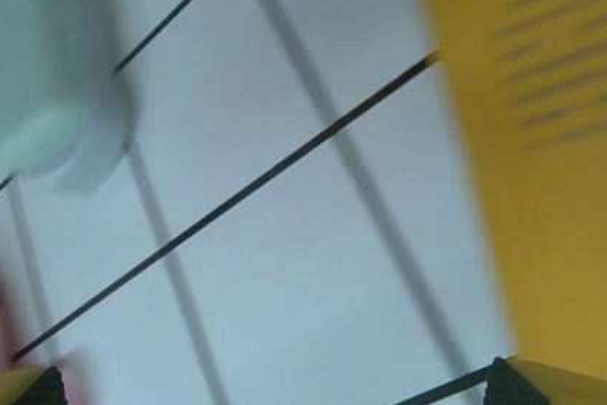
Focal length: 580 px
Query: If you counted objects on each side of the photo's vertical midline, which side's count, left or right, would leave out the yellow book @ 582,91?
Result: Left
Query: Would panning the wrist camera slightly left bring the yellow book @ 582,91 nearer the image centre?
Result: No
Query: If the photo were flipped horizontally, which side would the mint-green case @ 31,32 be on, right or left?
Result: Right
